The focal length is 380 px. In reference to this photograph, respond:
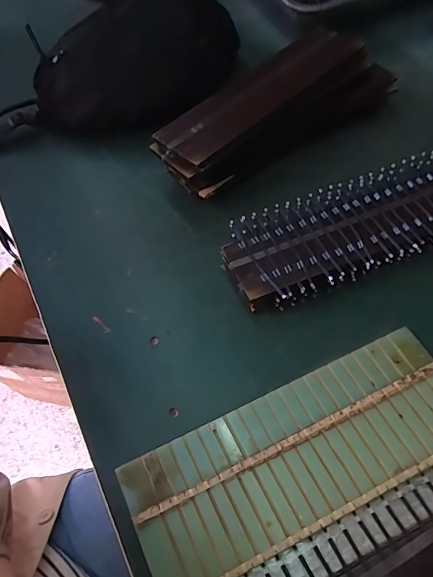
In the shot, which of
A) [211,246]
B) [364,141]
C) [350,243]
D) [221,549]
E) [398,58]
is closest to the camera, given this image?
[221,549]

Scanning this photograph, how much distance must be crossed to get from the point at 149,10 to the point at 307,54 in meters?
0.182

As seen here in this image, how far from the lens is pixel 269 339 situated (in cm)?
33.2

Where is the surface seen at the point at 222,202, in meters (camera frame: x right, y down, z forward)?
(0.006, -0.087, 0.420)

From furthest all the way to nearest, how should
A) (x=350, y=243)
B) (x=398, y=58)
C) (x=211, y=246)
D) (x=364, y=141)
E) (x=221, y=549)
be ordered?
(x=398, y=58), (x=364, y=141), (x=211, y=246), (x=350, y=243), (x=221, y=549)

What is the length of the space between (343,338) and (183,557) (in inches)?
8.38

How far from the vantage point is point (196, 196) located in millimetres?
424

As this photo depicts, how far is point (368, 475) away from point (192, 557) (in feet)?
0.449

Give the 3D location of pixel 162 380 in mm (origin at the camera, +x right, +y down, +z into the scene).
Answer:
(-47, 81, 315)

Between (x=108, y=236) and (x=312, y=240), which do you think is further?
(x=108, y=236)

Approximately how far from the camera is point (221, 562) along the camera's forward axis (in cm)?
22.7

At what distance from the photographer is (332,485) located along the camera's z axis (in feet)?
0.833

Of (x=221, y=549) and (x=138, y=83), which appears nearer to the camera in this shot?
(x=221, y=549)

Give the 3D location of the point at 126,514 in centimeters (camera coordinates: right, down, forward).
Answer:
(-6.5, 16.4, 24.9)

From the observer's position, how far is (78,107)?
18.67 inches

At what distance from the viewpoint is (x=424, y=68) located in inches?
21.50

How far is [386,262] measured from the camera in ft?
1.164

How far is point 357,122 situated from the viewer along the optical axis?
1.570 feet

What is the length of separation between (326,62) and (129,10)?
23.3cm

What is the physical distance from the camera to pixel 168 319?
34.7 centimetres

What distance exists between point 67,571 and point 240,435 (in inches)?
9.46

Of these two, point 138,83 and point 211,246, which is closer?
point 211,246

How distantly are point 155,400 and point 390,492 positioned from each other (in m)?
0.190
